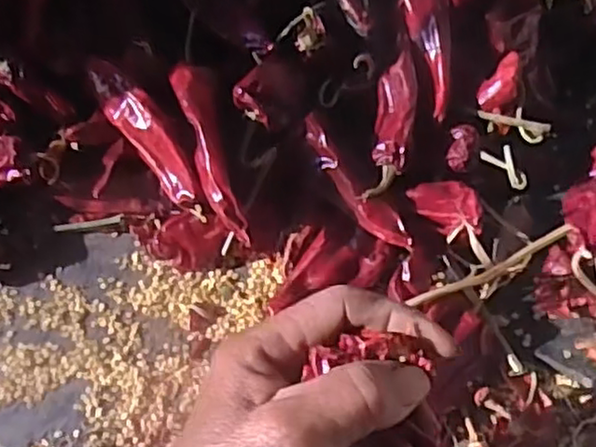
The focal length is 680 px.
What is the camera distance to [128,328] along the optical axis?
14.88 inches

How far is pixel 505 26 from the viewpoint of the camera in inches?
15.50

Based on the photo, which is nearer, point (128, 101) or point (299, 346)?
point (299, 346)

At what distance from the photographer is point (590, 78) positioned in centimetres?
45.9

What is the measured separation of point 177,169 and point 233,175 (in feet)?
0.101

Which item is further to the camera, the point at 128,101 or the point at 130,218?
the point at 130,218

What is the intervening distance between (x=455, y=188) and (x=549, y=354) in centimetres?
10.1

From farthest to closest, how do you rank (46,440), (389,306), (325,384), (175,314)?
(175,314) → (46,440) → (389,306) → (325,384)

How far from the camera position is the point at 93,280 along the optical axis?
39.4cm

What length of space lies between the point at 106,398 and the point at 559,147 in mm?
302

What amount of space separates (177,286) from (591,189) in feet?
0.796

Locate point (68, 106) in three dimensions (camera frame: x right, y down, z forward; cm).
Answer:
(-13.4, -6.8, 39.8)

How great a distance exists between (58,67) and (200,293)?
0.149 metres

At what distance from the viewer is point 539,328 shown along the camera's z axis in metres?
0.372

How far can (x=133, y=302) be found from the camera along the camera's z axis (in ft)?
1.270

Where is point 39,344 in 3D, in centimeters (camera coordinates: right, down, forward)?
(-14.3, 6.7, 36.9)

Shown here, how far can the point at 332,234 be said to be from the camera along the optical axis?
38.1 cm

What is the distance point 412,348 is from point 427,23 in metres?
0.210

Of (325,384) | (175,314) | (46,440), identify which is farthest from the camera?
(175,314)

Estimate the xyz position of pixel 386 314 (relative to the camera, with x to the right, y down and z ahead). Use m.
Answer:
(0.032, 0.034, 0.251)

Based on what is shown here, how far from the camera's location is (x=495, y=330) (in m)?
0.366

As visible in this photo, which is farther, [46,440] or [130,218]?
[130,218]

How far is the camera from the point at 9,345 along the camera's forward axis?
367 mm
